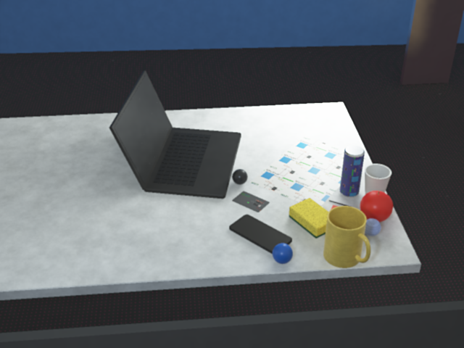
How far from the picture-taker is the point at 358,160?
5.273 ft

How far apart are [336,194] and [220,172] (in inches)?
12.64

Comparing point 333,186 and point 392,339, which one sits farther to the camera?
point 333,186

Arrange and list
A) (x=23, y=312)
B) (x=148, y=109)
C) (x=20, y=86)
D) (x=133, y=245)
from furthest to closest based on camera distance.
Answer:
1. (x=20, y=86)
2. (x=23, y=312)
3. (x=148, y=109)
4. (x=133, y=245)

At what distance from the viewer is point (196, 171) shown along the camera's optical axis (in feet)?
5.756

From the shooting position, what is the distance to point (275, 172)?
1773 millimetres

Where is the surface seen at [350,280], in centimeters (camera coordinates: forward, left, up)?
(245.9, -46.0, -41.5)

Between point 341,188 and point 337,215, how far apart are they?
21.9cm

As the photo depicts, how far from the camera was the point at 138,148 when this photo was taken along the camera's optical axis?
170.6cm

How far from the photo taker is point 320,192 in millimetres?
1694

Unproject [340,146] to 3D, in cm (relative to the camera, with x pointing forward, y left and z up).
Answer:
(188.0, -32.2, 8.1)

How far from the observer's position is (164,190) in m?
1.685

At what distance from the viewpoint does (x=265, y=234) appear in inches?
60.68

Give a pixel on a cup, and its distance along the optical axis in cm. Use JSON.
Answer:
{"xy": [376, 177], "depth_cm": 161.1}

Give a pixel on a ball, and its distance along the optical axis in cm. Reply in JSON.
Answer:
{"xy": [239, 176], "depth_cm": 169.7}

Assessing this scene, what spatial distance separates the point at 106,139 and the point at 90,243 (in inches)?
18.72

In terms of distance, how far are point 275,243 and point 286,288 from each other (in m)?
0.957

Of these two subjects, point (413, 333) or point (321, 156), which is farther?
point (321, 156)

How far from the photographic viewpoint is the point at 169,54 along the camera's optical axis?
13.755ft
